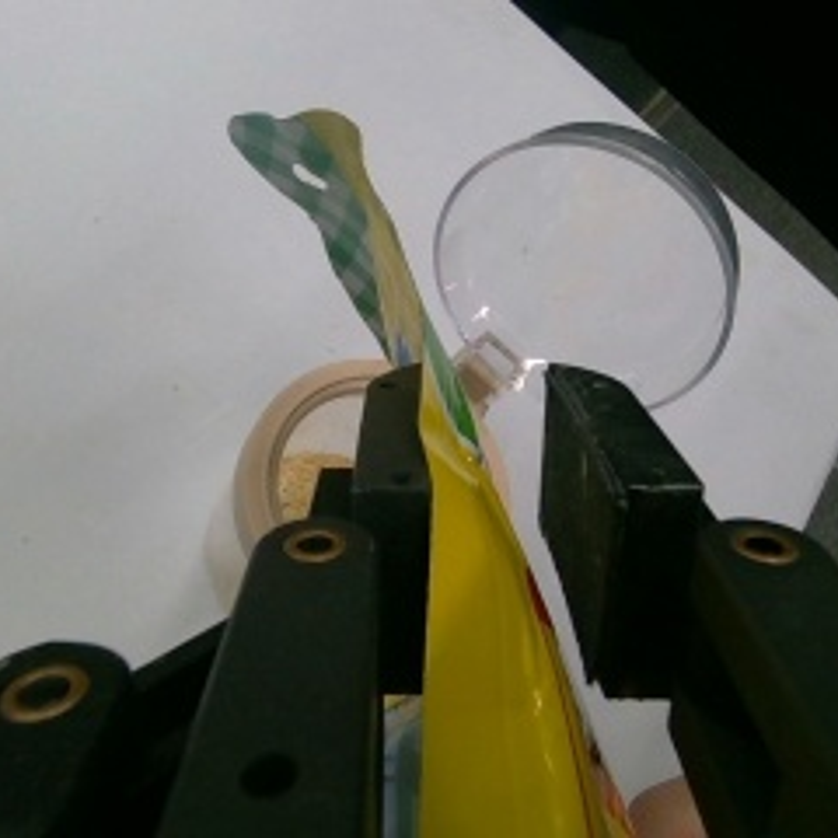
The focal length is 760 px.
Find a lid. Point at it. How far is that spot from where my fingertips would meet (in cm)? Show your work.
Where the fingertips would meet: pixel (483, 432), depth ~ 11.2 cm
Lid: pixel (591, 256), depth ~ 19.5 cm
Forward = object depth - fingertip depth = 19.5 - 11.2 = 8.3 cm
Right of the fingertips ~ 3.5 cm
Down from the fingertips ~ -4.4 cm
Total distance = sqrt(forward**2 + right**2 + down**2) = sqrt(8.3**2 + 3.5**2 + (-4.4)**2) = 10.0 cm
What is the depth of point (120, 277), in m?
0.31
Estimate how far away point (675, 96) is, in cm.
115.3
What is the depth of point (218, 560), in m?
0.28
